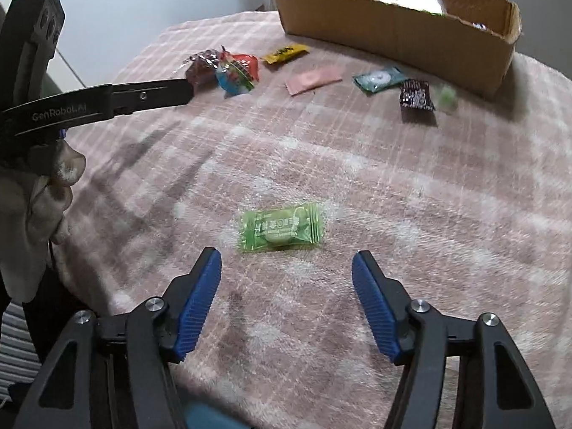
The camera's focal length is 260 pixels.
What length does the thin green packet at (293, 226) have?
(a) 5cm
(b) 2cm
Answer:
(a)
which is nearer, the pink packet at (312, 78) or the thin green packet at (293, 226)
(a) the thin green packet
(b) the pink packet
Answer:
(a)
